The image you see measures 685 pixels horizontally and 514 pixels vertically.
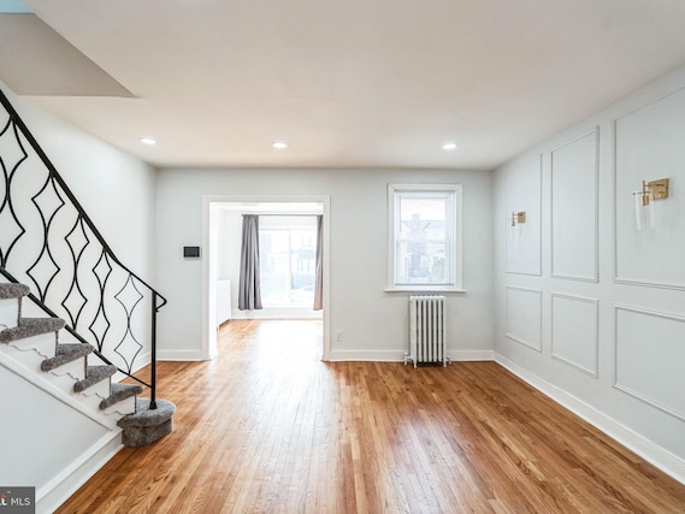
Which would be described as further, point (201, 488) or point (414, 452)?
point (414, 452)

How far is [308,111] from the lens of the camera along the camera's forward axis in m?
2.81

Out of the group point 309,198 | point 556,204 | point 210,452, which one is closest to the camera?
point 210,452

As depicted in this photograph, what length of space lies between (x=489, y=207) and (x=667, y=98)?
2.47m

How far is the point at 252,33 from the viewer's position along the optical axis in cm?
182

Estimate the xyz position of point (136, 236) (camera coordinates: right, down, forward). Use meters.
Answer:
(-2.36, -0.24, 4.17)

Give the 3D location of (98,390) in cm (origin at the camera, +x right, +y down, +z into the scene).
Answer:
(-149, 81, 221)

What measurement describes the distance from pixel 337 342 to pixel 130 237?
8.88 ft

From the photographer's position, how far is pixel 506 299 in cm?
445

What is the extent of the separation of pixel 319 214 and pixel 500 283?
3.91m

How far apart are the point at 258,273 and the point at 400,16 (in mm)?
6319

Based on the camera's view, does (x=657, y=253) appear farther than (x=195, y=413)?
No

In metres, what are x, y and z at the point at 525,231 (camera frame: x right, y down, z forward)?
(1.97, -0.27, 3.99)

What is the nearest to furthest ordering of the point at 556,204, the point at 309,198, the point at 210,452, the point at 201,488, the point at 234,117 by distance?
the point at 201,488 → the point at 210,452 → the point at 234,117 → the point at 556,204 → the point at 309,198

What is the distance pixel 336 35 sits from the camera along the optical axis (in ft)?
6.06

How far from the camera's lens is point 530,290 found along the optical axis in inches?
154

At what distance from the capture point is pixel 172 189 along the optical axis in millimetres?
4623

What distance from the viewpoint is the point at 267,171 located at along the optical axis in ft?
15.3

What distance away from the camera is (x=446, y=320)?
4.59 m

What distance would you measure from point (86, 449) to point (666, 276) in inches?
146

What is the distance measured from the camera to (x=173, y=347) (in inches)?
182

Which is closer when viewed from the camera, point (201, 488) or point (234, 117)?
point (201, 488)

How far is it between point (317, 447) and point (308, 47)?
2504 millimetres
